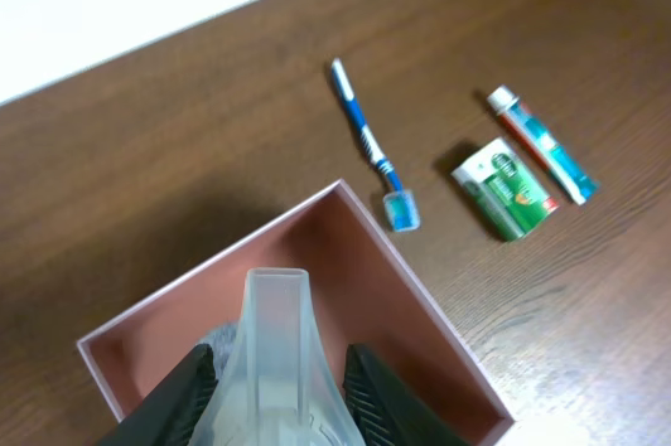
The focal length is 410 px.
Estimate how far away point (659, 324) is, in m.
0.393
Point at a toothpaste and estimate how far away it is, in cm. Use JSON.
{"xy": [512, 111], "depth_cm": 42.2}
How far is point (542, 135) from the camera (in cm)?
41.8
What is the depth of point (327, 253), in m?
0.360
